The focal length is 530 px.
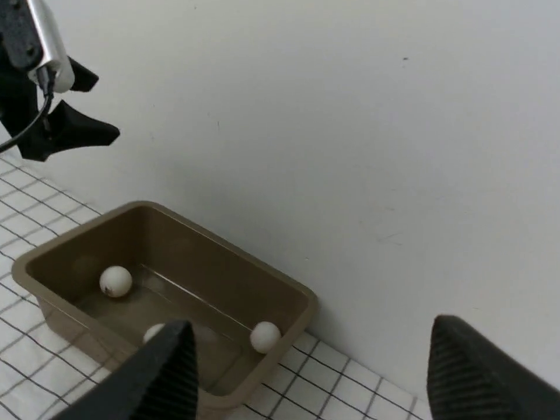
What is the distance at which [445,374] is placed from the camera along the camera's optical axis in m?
0.105

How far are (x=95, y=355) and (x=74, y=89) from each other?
297 millimetres

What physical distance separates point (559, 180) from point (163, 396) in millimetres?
521

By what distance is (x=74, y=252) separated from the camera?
0.673 metres

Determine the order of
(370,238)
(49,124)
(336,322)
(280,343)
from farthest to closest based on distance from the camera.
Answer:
(336,322) → (370,238) → (280,343) → (49,124)

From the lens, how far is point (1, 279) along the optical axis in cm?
70.0

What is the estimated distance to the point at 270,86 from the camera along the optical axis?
0.642 metres

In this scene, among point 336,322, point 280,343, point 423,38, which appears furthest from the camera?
point 336,322

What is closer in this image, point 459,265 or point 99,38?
point 459,265

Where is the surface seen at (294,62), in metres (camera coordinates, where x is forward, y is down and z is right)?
(0.616, -0.171, 0.017)

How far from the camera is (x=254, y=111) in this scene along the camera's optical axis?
2.189 ft

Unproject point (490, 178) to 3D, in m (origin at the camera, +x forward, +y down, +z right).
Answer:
(0.550, -0.033, 0.220)

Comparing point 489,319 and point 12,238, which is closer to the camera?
point 489,319

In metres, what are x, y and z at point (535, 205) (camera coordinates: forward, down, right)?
(0.536, -0.004, 0.262)

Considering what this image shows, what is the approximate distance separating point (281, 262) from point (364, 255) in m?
0.126

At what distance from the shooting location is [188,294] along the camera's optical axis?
0.756m

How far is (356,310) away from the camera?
0.697 m

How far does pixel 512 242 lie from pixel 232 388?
14.32 inches

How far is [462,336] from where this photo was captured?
3.99 inches

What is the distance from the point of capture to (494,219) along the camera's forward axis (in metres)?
0.563

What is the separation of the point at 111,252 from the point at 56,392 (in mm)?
207

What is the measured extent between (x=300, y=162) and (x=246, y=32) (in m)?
0.166
